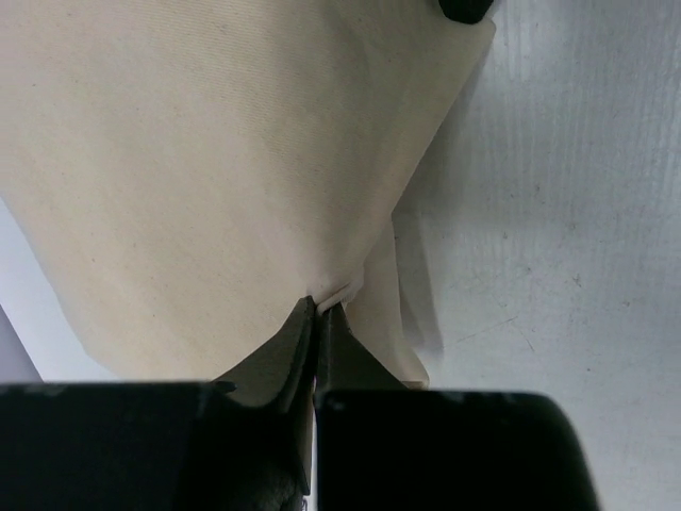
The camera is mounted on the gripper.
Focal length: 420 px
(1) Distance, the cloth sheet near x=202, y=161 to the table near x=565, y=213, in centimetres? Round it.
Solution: ~15 cm
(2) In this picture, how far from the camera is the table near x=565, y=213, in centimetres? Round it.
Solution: ~16 cm
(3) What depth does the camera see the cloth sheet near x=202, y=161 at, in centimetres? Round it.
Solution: ~18 cm
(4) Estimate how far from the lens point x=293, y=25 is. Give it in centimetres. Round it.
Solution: ~12 cm
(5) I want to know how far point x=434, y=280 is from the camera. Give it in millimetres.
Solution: ~200 mm
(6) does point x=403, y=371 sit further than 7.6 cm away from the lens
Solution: yes
